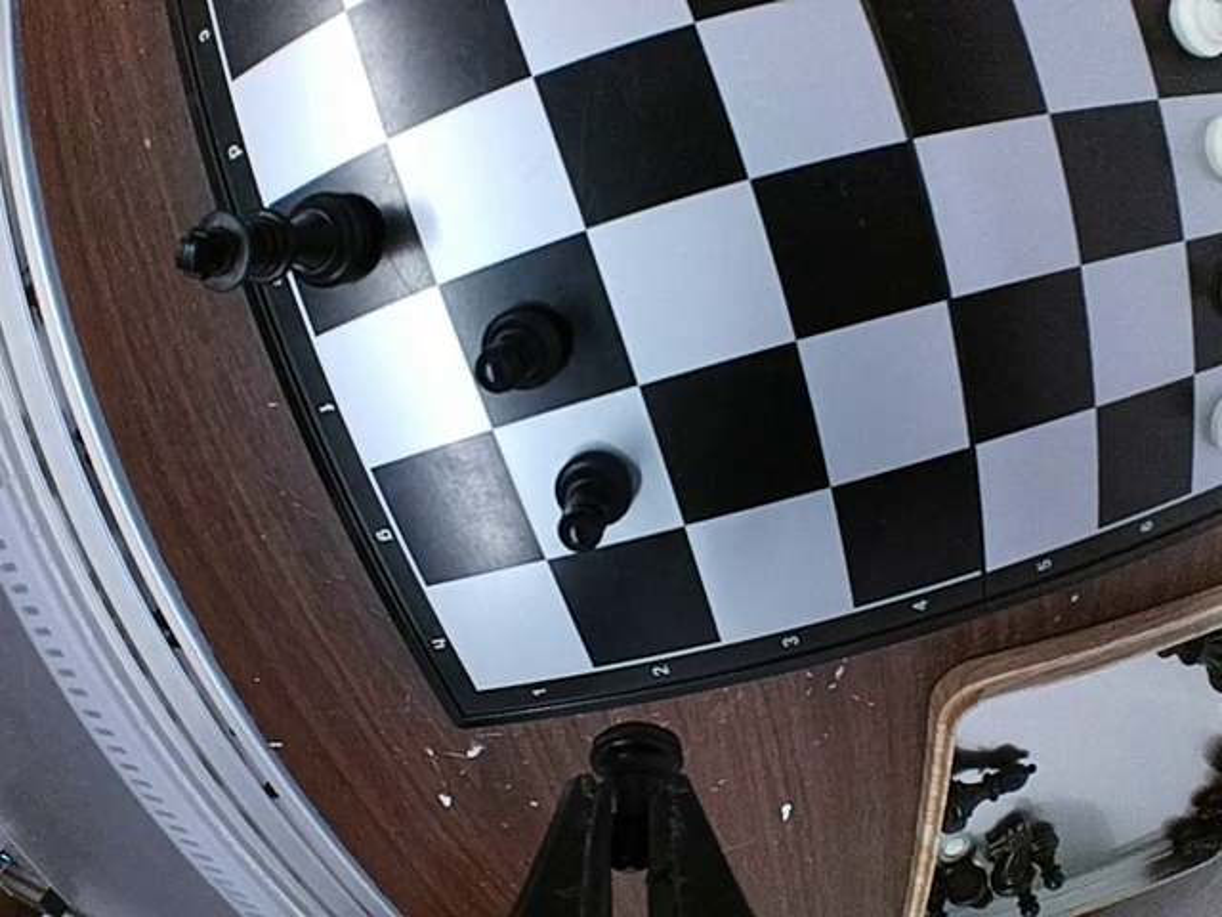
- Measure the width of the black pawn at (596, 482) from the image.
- About 1.4 cm
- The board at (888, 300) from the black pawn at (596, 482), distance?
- About 6.6 cm
